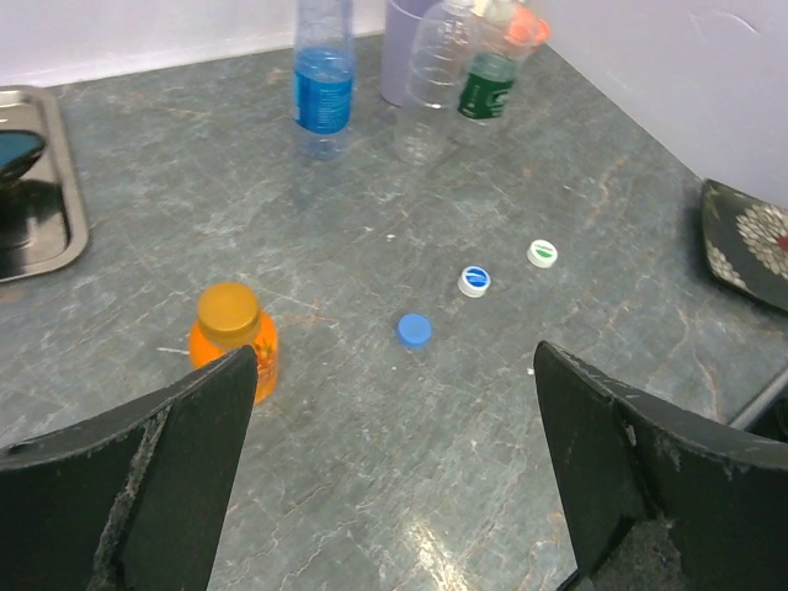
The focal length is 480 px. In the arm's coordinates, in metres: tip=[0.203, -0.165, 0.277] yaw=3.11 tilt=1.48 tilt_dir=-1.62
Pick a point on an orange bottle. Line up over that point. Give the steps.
Orange bottle: at (230, 323)
Where the gripper would land: (329, 517)
Gap right in the picture ~ -0.080 m
Gap up in the picture ~ 0.092 m
Picture right, in the arm's axes = (cos(yaw), sin(yaw)) = (cos(3.11), sin(3.11)) = (-1.000, 0.032)
Picture up, in the arm's axes = (-sin(yaw), cos(yaw)) = (-0.032, -1.000)
Move = gap right * picture right + gap up * picture up = -0.080 * (-1.000, 0.032) + 0.092 * (-0.032, -1.000) = (0.077, -0.095) m
Goal = tip + move = (0.203, -0.165) + (0.077, -0.095) = (0.280, -0.260) m
Distance to move = sqrt(0.077**2 + (-0.095)**2) = 0.122 m
Lined up before the move (within 0.02 m)? 0.122 >= 0.02, so no
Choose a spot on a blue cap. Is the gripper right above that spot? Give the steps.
Blue cap: at (414, 329)
Where the gripper would land: (329, 517)
Gap right in the picture ~ 0.066 m
Gap up in the picture ~ 0.166 m
Picture right, in the arm's axes = (cos(yaw), sin(yaw)) = (cos(3.11), sin(3.11)) = (-1.000, 0.032)
Picture up, in the arm's axes = (-sin(yaw), cos(yaw)) = (-0.032, -1.000)
Move = gap right * picture right + gap up * picture up = 0.066 * (-1.000, 0.032) + 0.166 * (-0.032, -1.000) = (-0.071, -0.164) m
Goal = tip + move = (0.203, -0.165) + (-0.071, -0.164) = (0.132, -0.329) m
Distance to move = sqrt((-0.071)**2 + (-0.164)**2) = 0.179 m
Lined up (within 0.02 m)? 0.179 >= 0.02, so no
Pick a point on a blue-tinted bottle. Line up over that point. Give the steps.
Blue-tinted bottle: at (324, 60)
Where the gripper would land: (329, 517)
Gap right in the picture ~ -0.048 m
Gap up in the picture ~ 0.385 m
Picture right, in the arm's axes = (cos(yaw), sin(yaw)) = (cos(3.11), sin(3.11)) = (-1.000, 0.032)
Picture up, in the arm's axes = (-sin(yaw), cos(yaw)) = (-0.032, -1.000)
Move = gap right * picture right + gap up * picture up = -0.048 * (-1.000, 0.032) + 0.385 * (-0.032, -1.000) = (0.036, -0.387) m
Goal = tip + move = (0.203, -0.165) + (0.036, -0.387) = (0.239, -0.552) m
Distance to move = sqrt(0.036**2 + (-0.387)**2) = 0.389 m
Lined up before the move (within 0.02 m)? 0.389 >= 0.02, so no
